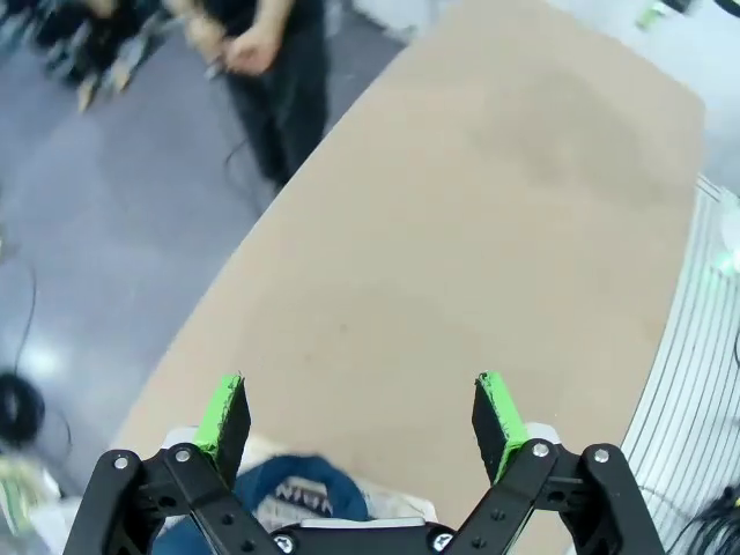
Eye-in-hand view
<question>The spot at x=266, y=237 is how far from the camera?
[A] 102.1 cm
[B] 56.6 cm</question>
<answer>B</answer>
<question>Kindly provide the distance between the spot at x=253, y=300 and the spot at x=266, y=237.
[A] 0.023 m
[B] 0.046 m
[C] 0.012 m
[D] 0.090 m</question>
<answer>D</answer>
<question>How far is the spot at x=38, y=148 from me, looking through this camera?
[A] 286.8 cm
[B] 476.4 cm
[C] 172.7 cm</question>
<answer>C</answer>
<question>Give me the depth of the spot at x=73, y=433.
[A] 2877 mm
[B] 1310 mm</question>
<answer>B</answer>
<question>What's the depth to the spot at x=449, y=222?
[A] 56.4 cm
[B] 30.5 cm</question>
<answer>A</answer>
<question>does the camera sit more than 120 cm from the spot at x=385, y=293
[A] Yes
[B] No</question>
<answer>B</answer>
